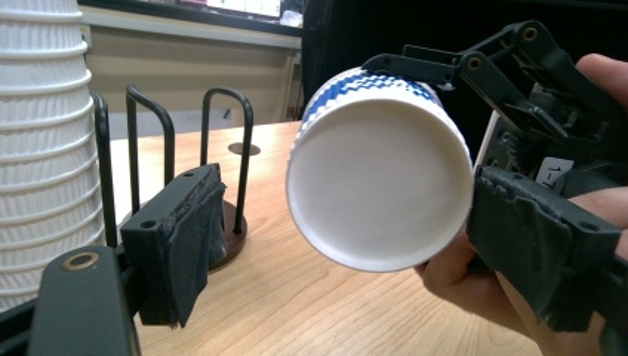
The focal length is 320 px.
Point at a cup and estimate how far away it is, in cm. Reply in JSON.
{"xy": [379, 174], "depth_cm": 10.4}
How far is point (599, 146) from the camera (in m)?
0.134
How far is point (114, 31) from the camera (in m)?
1.262
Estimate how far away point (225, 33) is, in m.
1.533
